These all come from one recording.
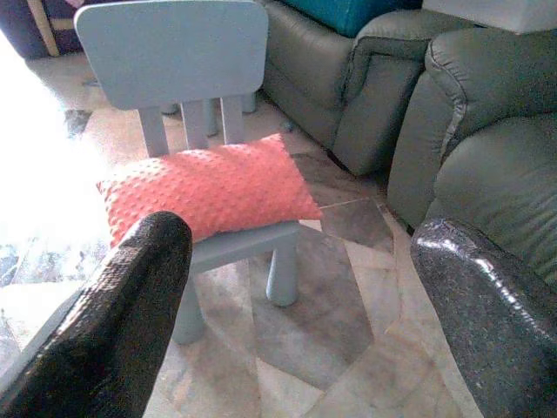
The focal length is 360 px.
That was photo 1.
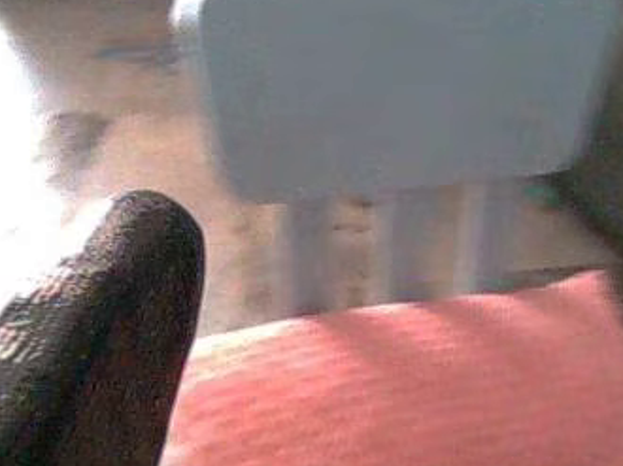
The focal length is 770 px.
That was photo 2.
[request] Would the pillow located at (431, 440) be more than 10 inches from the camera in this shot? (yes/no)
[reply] Yes.
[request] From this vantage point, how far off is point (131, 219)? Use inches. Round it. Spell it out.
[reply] Four inches.
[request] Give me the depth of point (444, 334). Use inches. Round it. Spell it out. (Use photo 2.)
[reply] Twenty-six inches.
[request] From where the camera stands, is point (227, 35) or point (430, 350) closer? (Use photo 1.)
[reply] Point (227, 35).
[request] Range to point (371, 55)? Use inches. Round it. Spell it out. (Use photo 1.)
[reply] Forty-one inches.
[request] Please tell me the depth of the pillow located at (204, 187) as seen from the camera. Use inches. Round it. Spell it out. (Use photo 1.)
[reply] Twenty-eight inches.
